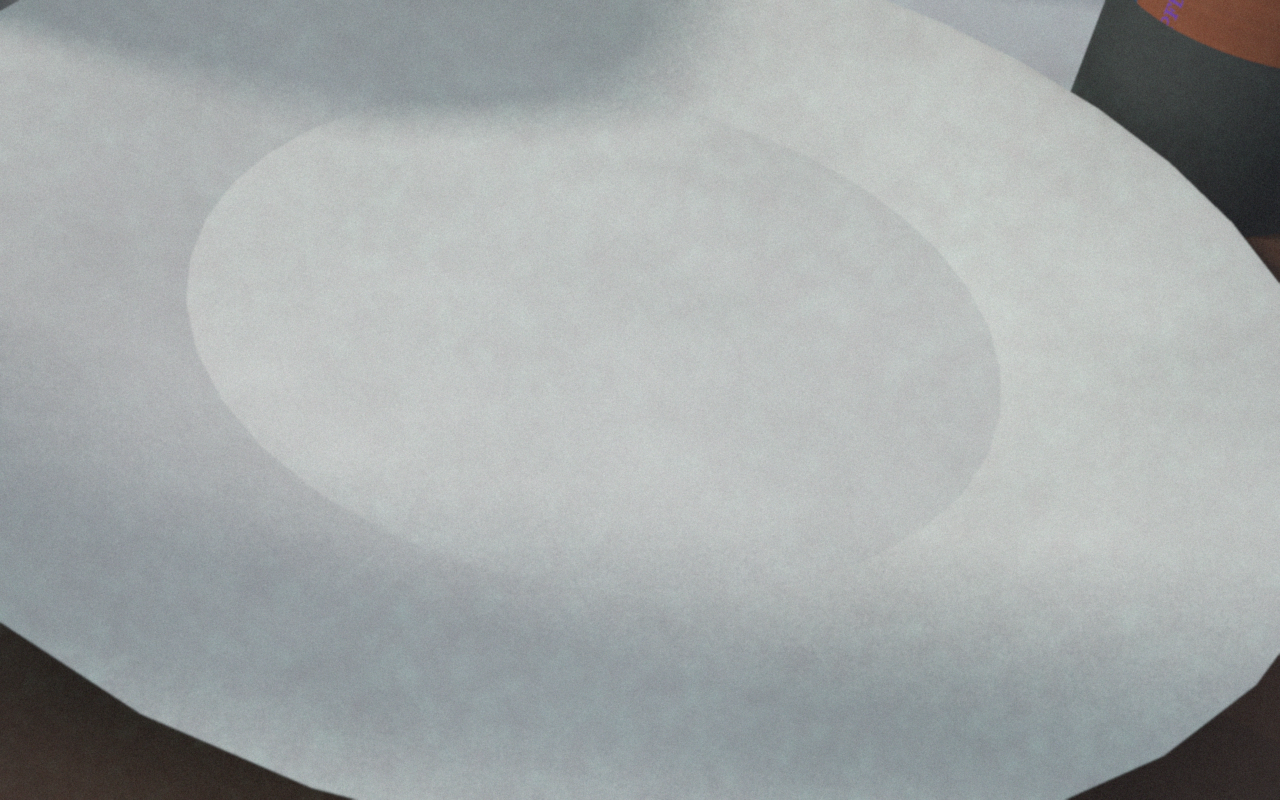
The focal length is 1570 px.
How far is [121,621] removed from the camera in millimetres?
192

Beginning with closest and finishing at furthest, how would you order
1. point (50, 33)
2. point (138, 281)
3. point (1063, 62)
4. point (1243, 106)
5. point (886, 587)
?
point (886, 587) → point (138, 281) → point (50, 33) → point (1243, 106) → point (1063, 62)

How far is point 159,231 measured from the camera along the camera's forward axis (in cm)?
27.1

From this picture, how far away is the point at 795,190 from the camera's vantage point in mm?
321

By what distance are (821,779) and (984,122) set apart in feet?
0.611

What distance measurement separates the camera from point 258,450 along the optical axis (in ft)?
0.776

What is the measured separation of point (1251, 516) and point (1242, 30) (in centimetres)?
12.0

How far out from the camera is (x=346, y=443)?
0.792ft

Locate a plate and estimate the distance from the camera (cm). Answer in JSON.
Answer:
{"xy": [623, 400], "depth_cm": 26.0}

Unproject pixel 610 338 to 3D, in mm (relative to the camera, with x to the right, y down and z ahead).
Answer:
(-5, -11, 273)

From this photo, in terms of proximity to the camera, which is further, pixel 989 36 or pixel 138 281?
pixel 989 36

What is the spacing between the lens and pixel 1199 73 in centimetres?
32.5

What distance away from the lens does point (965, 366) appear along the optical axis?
0.930 feet

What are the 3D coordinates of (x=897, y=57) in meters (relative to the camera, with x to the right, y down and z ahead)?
(0.057, -0.076, 0.350)

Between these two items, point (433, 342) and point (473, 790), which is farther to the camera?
point (433, 342)

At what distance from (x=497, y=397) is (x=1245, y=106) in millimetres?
174

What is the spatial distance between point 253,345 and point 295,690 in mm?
82

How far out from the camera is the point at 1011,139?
0.332m
